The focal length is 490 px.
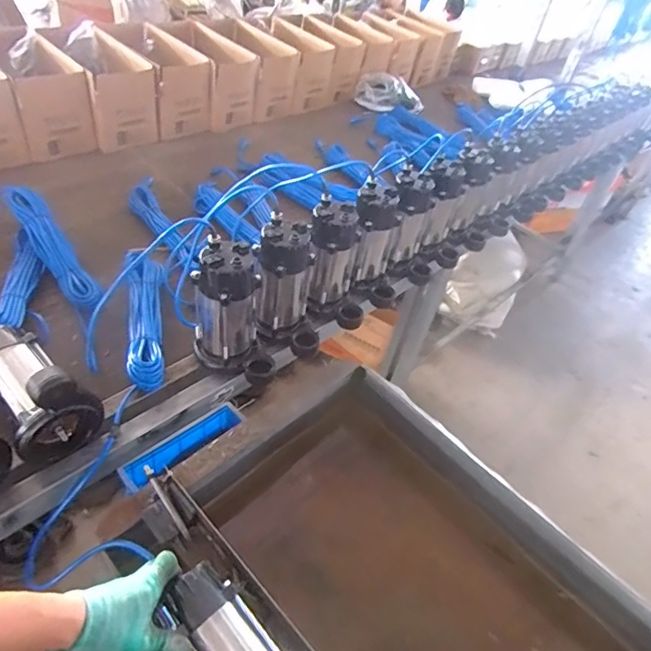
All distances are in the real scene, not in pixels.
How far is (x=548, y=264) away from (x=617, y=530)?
4.205 ft

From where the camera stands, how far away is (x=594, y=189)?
7.967 ft

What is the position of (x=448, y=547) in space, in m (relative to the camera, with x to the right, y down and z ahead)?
(0.226, 0.407, 0.904)

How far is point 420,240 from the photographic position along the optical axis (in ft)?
3.929

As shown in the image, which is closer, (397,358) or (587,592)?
(587,592)

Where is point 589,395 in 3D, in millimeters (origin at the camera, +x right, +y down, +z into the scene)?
(1148, 302, 2139)

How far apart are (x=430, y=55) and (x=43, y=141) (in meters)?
1.562

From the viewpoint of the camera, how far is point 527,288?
8.246 feet

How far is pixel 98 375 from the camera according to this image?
2.830ft

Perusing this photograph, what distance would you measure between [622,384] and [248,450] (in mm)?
1983

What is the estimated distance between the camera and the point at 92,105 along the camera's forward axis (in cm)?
130.9

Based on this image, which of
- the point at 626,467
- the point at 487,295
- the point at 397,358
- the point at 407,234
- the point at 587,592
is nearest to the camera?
the point at 587,592

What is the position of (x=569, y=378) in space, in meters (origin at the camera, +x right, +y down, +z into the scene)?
(1.085, 0.237, 2.192)

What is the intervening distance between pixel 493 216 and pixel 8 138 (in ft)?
4.235

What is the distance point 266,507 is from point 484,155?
0.972 meters

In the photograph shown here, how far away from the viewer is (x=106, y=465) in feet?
2.583

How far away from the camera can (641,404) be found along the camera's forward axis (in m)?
2.109

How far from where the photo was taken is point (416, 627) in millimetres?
864

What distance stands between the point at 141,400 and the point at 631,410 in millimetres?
2048

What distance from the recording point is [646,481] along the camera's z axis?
1849mm

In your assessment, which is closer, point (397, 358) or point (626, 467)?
point (397, 358)

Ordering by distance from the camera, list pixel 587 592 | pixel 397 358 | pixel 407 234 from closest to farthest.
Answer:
pixel 587 592, pixel 407 234, pixel 397 358

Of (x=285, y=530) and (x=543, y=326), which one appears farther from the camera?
(x=543, y=326)
